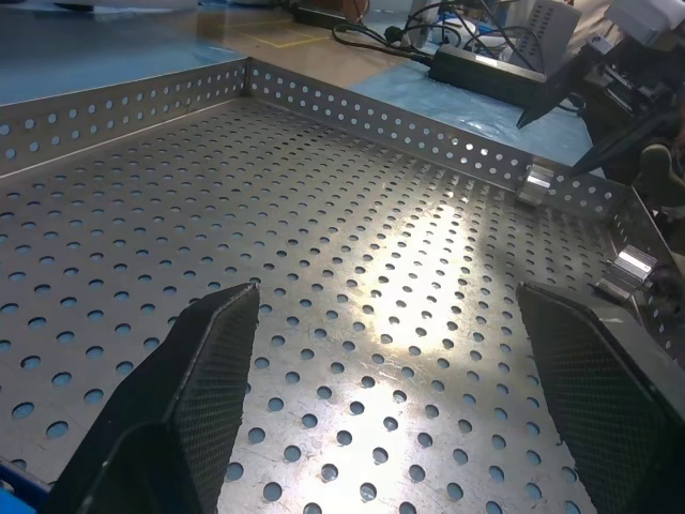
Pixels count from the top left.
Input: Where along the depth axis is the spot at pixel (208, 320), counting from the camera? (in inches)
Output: 3.0 in
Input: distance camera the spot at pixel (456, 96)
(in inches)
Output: 26.6 in
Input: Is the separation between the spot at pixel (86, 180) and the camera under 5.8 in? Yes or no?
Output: No
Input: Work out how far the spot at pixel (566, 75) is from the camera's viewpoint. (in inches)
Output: 14.0 in
